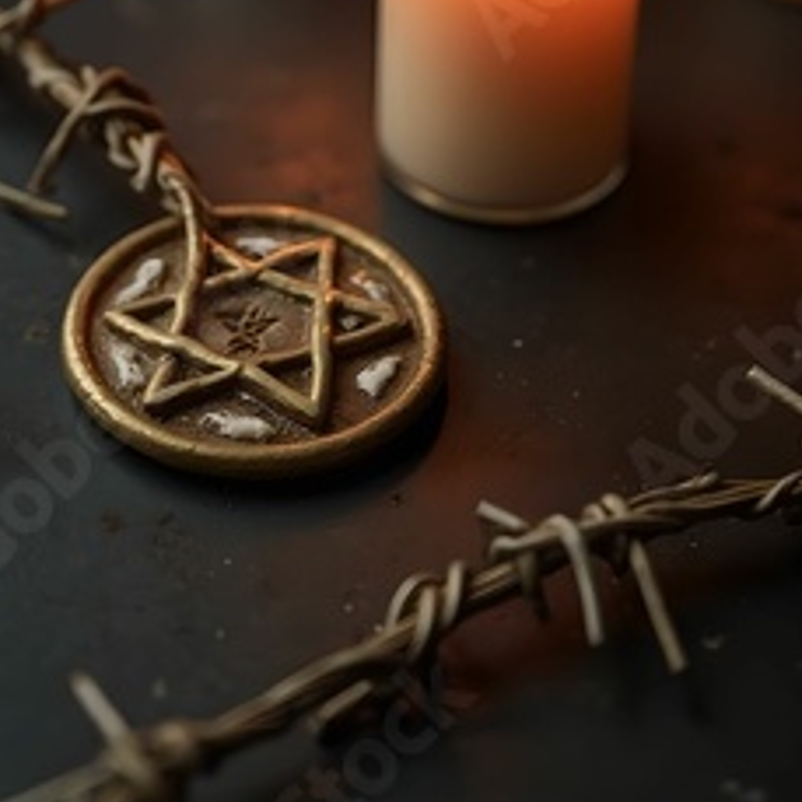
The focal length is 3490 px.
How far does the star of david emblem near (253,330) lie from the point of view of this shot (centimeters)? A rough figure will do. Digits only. 53
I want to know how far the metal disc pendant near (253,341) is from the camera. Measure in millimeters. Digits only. 524
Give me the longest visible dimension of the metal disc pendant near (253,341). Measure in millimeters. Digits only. 57
